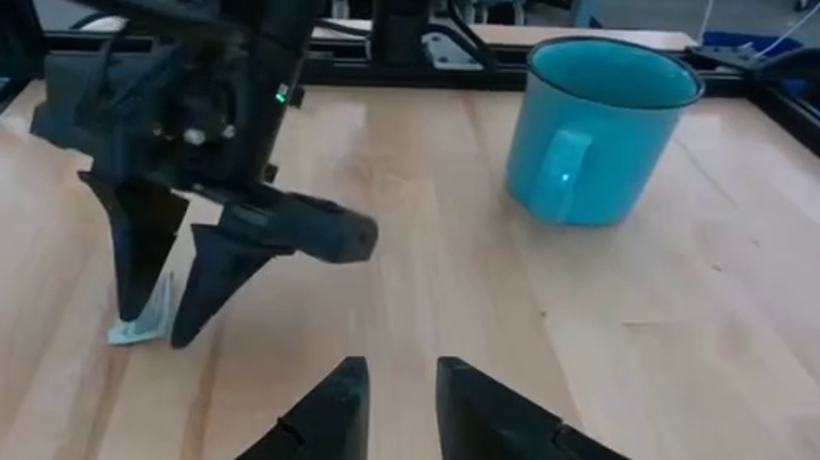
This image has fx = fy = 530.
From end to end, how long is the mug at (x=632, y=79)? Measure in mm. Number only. 132
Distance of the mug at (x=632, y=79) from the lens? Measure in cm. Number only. 36.9
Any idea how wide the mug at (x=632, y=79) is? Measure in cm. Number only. 9.3
